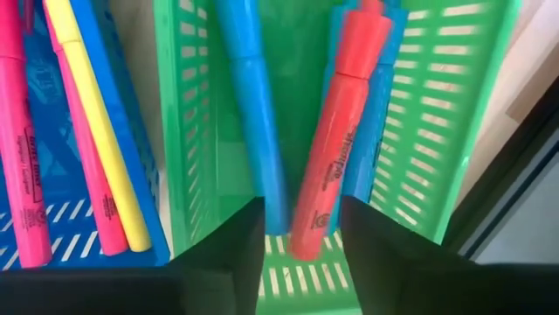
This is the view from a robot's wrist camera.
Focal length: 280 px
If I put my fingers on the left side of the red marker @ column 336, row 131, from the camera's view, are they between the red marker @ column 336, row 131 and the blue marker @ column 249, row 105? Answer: yes
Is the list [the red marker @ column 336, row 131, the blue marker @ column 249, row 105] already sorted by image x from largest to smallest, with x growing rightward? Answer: yes
